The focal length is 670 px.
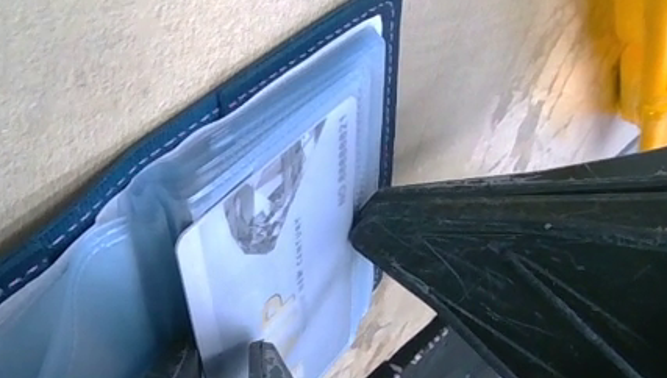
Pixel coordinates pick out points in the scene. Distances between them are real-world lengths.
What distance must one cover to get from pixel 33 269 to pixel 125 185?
0.021 meters

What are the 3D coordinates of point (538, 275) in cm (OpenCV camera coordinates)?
(4.6, 2.0, 15.8)

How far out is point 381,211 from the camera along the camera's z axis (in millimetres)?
166

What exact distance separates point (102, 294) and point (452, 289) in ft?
0.284

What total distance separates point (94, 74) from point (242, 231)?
0.045 meters

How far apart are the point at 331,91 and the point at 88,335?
7.0 cm

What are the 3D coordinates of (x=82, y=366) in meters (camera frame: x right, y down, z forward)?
(-0.047, 0.033, 0.119)

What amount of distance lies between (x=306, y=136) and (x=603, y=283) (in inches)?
2.89

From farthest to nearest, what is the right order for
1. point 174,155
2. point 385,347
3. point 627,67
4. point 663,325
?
point 627,67 > point 385,347 > point 663,325 > point 174,155

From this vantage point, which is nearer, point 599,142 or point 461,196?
point 461,196

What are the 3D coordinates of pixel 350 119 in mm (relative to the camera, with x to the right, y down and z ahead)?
(3, -16, 156)

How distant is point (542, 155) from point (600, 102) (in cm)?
8.7

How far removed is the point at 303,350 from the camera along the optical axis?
0.176 metres

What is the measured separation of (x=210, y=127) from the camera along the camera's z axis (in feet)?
0.411

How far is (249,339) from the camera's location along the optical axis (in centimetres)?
15.0

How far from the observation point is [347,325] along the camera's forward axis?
195mm

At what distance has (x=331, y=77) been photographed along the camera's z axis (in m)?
0.146

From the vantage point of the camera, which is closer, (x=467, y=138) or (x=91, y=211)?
(x=91, y=211)

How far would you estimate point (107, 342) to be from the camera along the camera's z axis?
0.123 metres

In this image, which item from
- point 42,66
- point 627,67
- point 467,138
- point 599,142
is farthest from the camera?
point 599,142

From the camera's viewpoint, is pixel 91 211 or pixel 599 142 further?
pixel 599 142

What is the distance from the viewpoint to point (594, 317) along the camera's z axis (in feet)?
0.516

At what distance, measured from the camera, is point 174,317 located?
13.6cm
